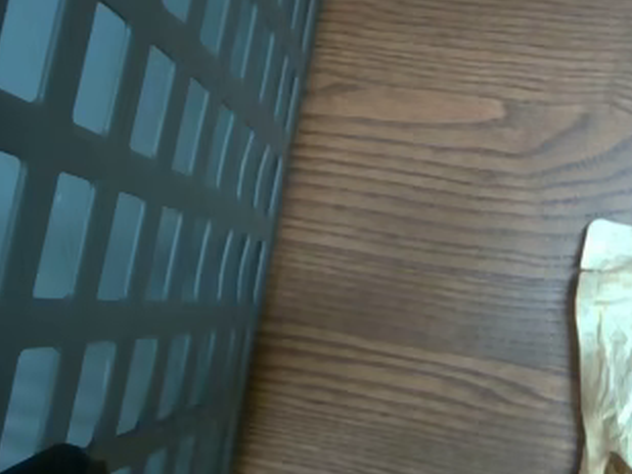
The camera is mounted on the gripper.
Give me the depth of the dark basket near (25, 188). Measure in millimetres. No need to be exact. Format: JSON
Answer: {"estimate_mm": 129}
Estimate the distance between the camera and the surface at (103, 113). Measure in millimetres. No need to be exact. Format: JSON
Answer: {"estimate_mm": 148}
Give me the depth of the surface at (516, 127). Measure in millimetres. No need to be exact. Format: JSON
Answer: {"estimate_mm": 305}
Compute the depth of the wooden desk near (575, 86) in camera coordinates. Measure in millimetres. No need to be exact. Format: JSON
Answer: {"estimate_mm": 299}
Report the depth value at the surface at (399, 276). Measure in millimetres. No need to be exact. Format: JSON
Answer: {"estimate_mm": 313}
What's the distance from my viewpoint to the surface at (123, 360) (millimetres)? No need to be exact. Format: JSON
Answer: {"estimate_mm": 178}
